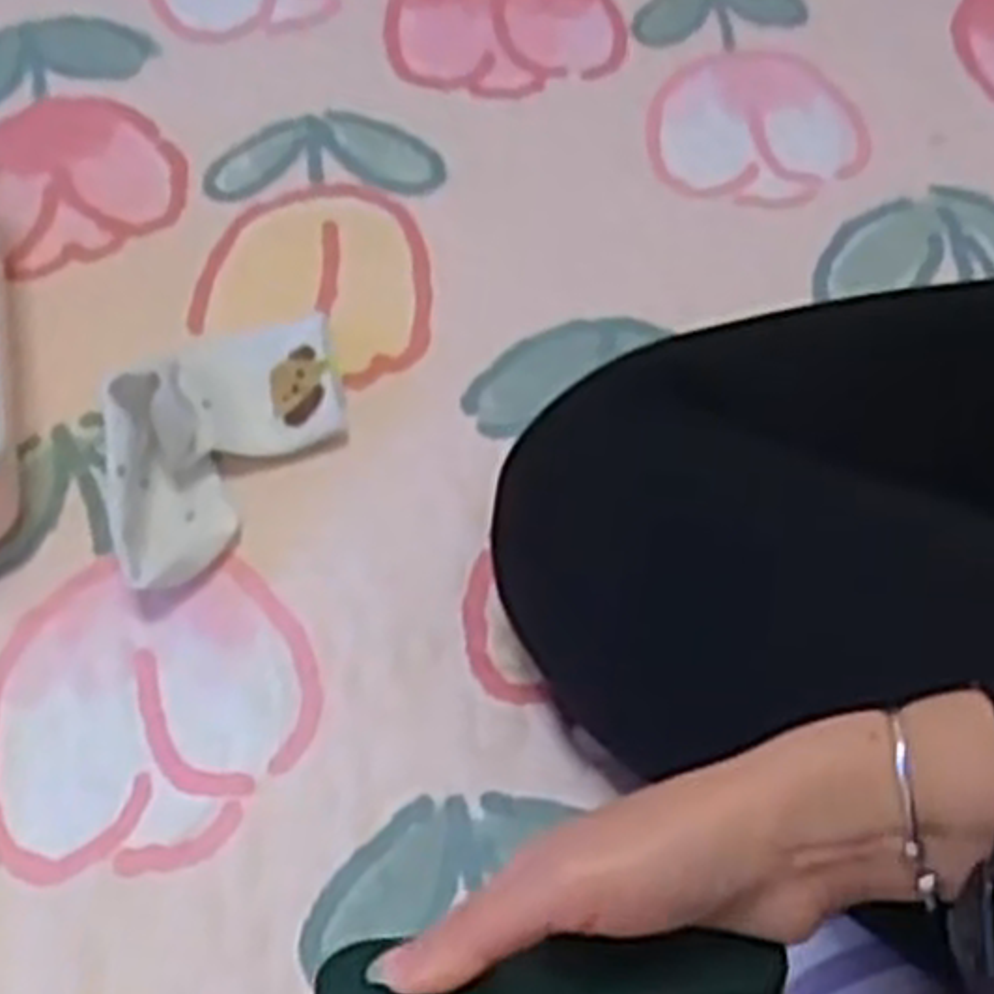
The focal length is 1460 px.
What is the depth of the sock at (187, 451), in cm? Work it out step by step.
Edges: (102, 491), (346, 428)
Physical span ~ 11.5 cm
Apparent span = sqrt((346 - 102)**2 + (491 - 428)**2) = 252 px
Depth = focal length * physical span / apparent span = 1460 * 11.5 / 252 = 66.6 cm
